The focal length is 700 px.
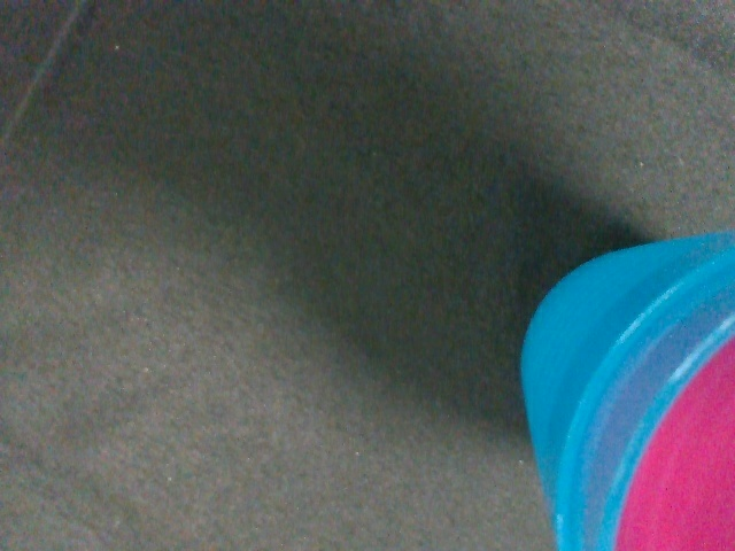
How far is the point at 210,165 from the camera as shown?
0.580 feet

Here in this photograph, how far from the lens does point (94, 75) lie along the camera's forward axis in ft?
0.581

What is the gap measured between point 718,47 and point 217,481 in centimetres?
16.5

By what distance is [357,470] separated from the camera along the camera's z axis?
6.93 inches

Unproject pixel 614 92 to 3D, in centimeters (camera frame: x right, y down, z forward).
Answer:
(6.1, -4.6, 17.5)

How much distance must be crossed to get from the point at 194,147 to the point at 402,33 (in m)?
0.059

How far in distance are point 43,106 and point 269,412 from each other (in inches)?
3.78

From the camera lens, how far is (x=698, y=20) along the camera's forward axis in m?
0.174

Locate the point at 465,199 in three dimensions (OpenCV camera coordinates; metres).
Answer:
(0.024, -0.020, 0.175)

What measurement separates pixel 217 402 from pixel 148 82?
83 millimetres

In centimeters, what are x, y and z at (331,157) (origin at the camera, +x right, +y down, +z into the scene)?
(-1.0, -3.0, 17.6)

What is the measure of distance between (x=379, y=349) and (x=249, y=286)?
0.037m

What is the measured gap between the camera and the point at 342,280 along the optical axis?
176mm

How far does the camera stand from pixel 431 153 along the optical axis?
0.576 feet

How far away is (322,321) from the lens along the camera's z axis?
0.176 m

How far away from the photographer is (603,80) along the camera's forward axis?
0.175m

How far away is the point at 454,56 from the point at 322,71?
3.3 cm

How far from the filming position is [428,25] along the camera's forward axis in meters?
0.175
